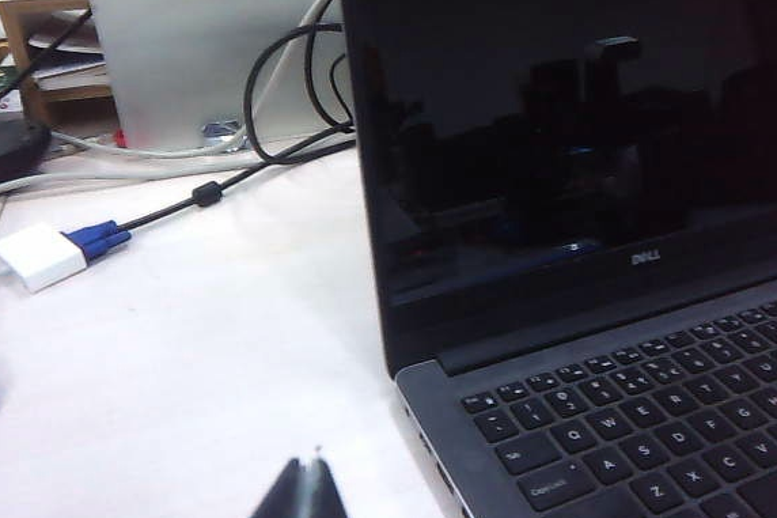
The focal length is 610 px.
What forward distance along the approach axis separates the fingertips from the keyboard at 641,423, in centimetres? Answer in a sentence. The gripper's remaining advance to be level with the keyboard at 641,423 is 13.7 cm.
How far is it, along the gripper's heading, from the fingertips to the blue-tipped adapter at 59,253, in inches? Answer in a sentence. Moving straight along its axis, the tool tip reaches the level of the blue-tipped adapter at 59,253 after 11.2 in.
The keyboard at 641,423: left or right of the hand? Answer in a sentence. Compared with the jaws, the keyboard at 641,423 is off to the right.
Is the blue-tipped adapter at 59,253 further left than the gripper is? Yes
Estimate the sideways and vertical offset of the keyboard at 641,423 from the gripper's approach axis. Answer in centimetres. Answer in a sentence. The sideways and vertical offset from the gripper's axis to the keyboard at 641,423 is 13.0 cm to the right and 12.8 cm down.
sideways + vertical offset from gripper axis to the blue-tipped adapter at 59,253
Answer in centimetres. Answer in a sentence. Aligning the claw with the blue-tipped adapter at 59,253 in the end effector's frame takes 19.7 cm to the left and 13.0 cm down.
